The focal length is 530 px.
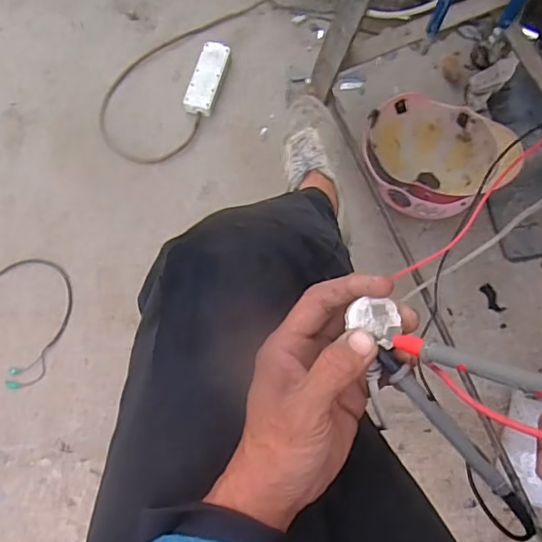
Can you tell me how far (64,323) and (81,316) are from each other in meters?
0.036

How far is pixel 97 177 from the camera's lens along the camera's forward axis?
1.134 m

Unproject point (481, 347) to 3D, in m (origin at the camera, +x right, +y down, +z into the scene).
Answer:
(0.409, 0.149, 1.034)

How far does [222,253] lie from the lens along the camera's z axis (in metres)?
0.376

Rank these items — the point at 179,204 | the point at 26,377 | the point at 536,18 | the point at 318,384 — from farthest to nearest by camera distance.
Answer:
the point at 536,18 → the point at 179,204 → the point at 26,377 → the point at 318,384

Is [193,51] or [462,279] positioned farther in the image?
[193,51]

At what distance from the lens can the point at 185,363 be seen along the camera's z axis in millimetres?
362

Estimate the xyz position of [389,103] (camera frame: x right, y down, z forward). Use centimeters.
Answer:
(23.8, -33.7, 106.9)

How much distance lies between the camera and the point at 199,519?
0.323m

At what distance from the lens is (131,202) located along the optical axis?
1.120 metres

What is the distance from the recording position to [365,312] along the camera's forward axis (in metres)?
0.326

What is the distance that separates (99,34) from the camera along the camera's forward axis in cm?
129.3

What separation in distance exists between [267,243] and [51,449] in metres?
0.772

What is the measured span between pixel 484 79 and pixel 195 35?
0.687 meters

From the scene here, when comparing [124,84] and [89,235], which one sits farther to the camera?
[124,84]

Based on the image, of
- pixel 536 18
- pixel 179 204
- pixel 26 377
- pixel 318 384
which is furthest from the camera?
pixel 536 18

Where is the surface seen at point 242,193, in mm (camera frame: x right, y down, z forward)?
(-60, -166, 1135)

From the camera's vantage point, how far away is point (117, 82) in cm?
123.0

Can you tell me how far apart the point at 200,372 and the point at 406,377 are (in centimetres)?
13.4

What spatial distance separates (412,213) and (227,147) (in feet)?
1.420

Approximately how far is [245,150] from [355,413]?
2.926 ft

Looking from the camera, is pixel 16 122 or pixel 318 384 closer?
pixel 318 384

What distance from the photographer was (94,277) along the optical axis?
3.490 feet
